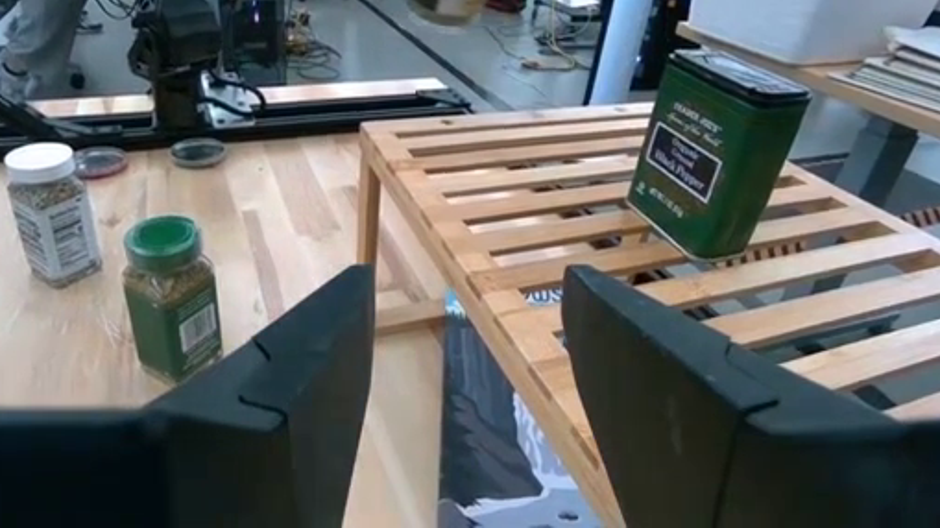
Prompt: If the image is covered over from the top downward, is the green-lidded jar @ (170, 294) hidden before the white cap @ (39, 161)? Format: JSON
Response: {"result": "no"}

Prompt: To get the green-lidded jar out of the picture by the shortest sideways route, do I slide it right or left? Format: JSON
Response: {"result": "left"}

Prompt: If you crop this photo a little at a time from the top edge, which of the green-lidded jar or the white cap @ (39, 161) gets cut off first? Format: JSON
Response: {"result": "the white cap"}

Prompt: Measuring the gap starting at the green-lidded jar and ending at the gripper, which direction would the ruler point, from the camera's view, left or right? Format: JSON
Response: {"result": "right"}

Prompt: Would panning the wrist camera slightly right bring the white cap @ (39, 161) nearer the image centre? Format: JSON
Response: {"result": "no"}

